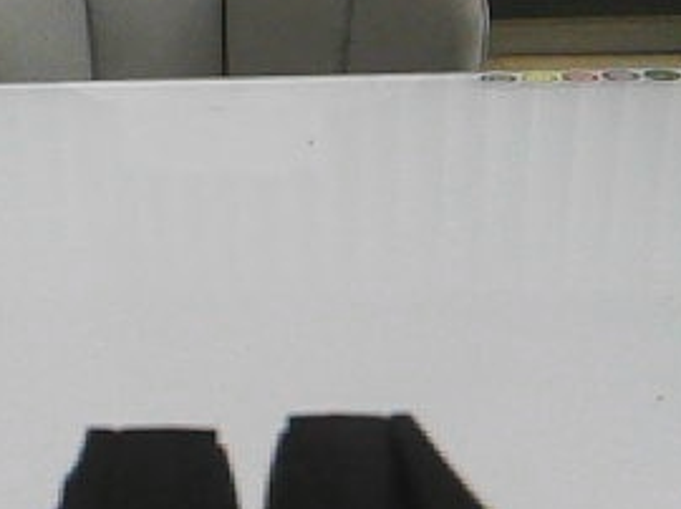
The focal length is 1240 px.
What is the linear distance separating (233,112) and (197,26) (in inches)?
15.02

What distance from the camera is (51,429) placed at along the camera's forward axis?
0.478 meters

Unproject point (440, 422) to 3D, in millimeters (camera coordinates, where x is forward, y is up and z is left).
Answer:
(492, -64, -38)

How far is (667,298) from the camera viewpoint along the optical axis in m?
0.587

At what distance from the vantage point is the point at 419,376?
522 millimetres

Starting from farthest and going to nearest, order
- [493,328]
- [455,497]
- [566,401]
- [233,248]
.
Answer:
[233,248] > [493,328] > [566,401] > [455,497]

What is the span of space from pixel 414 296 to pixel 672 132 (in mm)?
274

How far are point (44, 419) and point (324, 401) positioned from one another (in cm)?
11.1

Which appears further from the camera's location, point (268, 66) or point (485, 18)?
point (268, 66)

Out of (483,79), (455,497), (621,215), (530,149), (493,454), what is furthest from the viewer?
(483,79)

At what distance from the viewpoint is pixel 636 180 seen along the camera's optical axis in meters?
0.714

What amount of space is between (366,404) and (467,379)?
0.151 ft

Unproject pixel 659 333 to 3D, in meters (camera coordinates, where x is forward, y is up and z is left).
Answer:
(0.557, -0.033, -0.137)

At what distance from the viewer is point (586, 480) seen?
0.461 metres

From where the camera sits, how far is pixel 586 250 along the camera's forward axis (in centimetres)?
62.9

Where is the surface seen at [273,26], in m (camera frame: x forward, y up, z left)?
(1.156, 0.215, 0.062)

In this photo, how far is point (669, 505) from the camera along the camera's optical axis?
45.0cm

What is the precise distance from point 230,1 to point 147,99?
355 millimetres

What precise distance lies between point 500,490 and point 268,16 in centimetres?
77.6

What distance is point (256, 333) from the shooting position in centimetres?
54.9

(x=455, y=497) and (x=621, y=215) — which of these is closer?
(x=455, y=497)

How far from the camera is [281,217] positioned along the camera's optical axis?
0.664 m

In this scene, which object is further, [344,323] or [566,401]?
[344,323]
